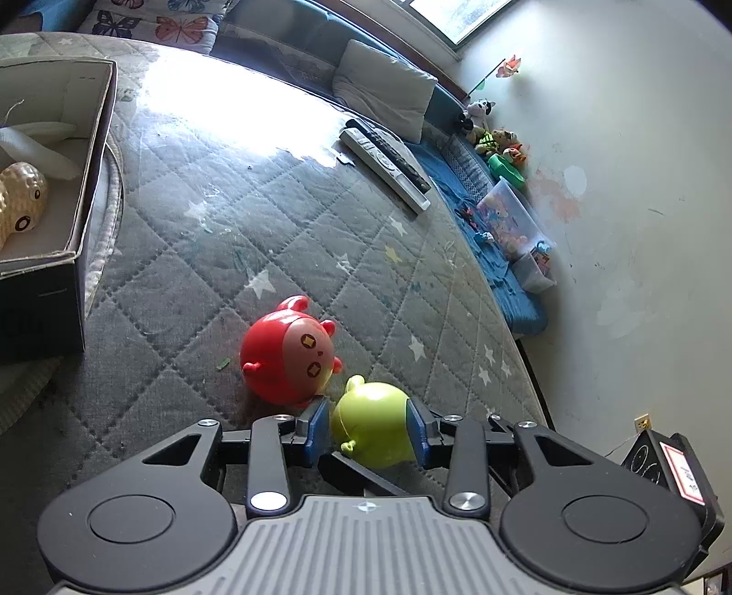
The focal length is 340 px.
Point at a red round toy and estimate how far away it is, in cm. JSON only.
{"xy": [283, 361], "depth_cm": 14.9}
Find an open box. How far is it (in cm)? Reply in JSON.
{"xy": [98, 160], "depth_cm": 9.8}
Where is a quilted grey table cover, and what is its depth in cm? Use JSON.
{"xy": [283, 219], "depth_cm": 26.5}
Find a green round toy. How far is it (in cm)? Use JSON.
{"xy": [373, 430], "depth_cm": 15.6}
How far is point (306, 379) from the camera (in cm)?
15.5
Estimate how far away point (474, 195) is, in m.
1.828
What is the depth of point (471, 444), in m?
0.087
